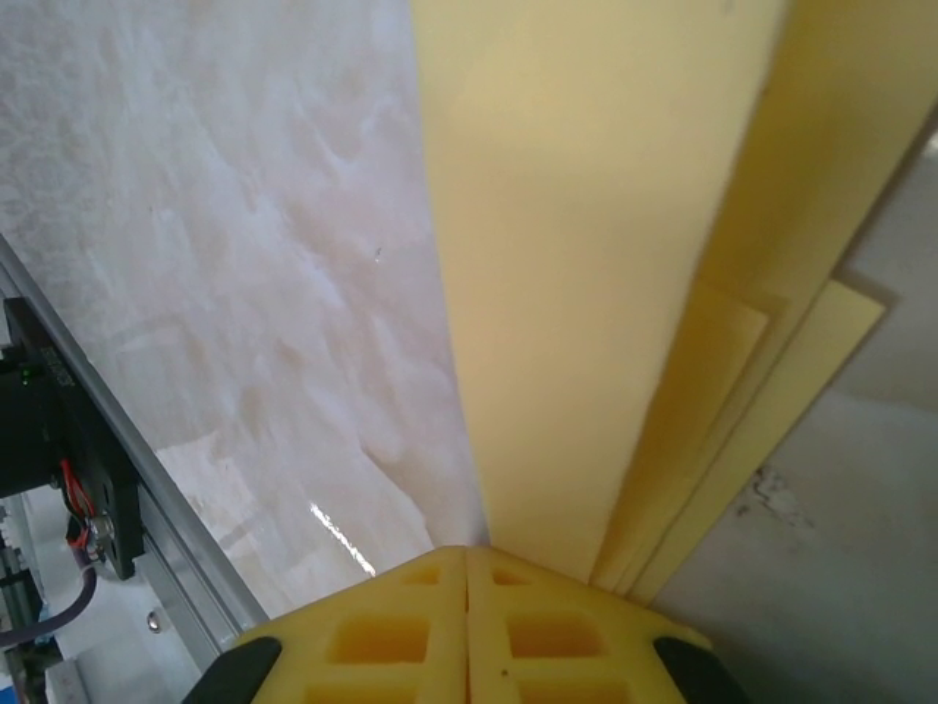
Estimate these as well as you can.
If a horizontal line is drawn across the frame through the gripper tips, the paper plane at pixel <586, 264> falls above it.
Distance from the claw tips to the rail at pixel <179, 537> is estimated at 16.2 cm.
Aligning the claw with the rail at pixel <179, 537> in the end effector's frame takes 10.7 cm to the left and 7.8 cm down.
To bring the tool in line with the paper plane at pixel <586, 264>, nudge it right.
